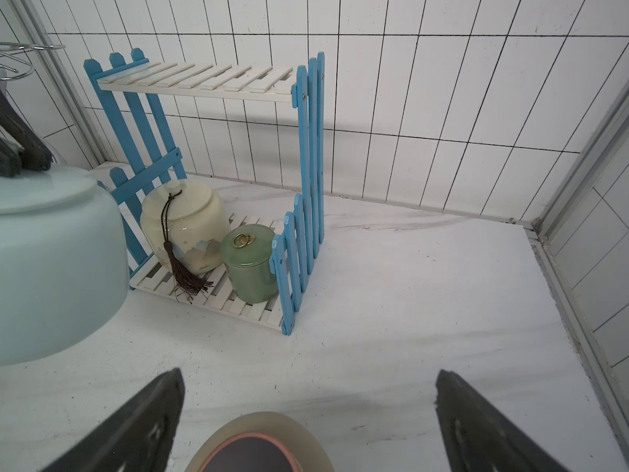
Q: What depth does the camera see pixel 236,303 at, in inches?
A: About 16.0 inches.
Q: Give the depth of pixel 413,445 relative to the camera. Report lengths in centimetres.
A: About 29.0 centimetres from the camera.
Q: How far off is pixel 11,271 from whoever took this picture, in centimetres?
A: Estimated at 15.3 centimetres.
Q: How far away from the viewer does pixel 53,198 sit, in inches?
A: Maybe 6.6 inches.
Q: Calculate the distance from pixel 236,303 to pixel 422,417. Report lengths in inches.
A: ~11.2 inches
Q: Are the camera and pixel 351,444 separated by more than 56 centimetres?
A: no
